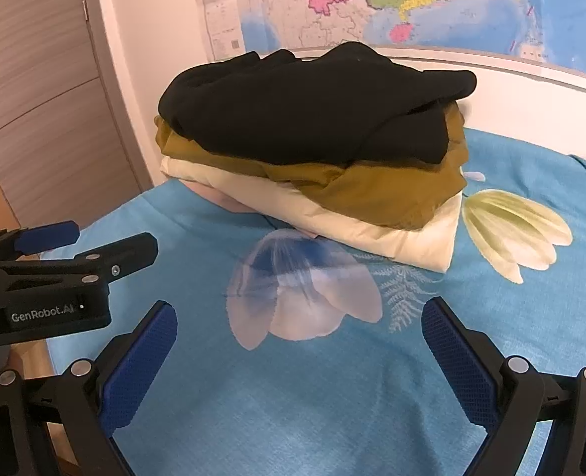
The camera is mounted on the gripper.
Input: Depth reading at pixel column 144, row 284? [cm]
Output: 27.4cm
Input: how far away is pixel column 303, row 399 from the camera in this shot
[cm]
Output: 17.2cm
Input: What's the length of the vector from pixel column 89, row 307 to pixel column 223, row 382? [cm]
Output: 10.1cm
Input: how far apart pixel column 303, row 399 and pixel column 178, row 161
[cm]
Output: 30.0cm
Input: Which is nearer in depth, pixel column 178, row 161 or pixel column 177, row 38?
Output: Pixel column 178, row 161
Input: Is pixel column 89, row 307 nearer than 30cm to the camera or not?
Output: Yep
Input: Give me the range from the camera to pixel column 223, row 382. [cm]
Output: 18.8cm
